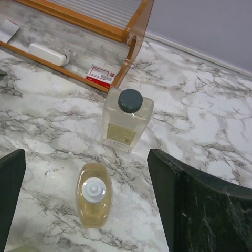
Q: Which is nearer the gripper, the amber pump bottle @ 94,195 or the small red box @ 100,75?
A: the amber pump bottle
